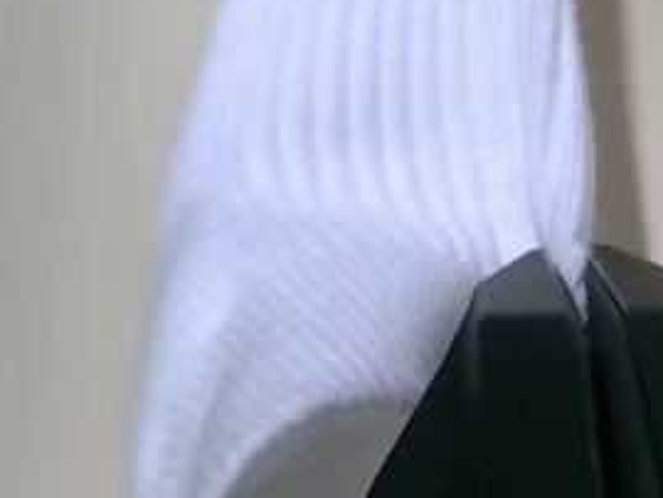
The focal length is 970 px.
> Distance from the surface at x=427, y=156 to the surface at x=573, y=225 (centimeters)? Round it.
2 centimeters
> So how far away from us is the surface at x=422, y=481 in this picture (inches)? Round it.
3 inches
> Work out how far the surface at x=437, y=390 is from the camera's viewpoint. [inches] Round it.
3 inches
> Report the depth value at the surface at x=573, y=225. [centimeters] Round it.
10 centimeters
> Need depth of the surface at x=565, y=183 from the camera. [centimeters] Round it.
11 centimeters
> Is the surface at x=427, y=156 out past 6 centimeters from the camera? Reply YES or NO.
YES
